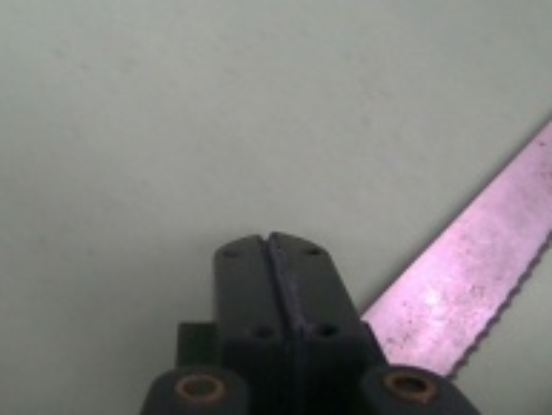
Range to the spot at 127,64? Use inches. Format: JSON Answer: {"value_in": 4.6}
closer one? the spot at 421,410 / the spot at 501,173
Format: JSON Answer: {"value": "spot at 421,410"}
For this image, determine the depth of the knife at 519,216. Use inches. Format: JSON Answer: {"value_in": 4.4}
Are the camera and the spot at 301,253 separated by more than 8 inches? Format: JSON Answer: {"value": false}
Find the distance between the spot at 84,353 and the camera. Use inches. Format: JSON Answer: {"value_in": 4.4}
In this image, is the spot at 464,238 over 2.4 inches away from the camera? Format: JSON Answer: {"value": true}
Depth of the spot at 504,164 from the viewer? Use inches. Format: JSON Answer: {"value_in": 4.6}
